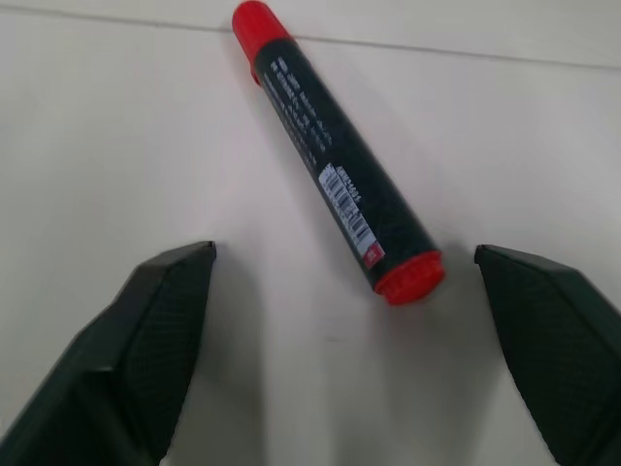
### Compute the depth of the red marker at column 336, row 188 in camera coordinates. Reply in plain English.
The distance between the lens and the red marker at column 336, row 188 is 9.5 centimetres.

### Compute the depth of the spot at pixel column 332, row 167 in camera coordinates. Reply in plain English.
The distance between the lens and the spot at pixel column 332, row 167 is 9.7 centimetres.

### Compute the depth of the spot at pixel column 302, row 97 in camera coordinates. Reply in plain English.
The distance between the lens and the spot at pixel column 302, row 97 is 10.4 centimetres.

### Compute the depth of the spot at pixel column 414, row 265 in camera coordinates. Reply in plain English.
The distance between the lens and the spot at pixel column 414, row 265 is 8.3 centimetres.

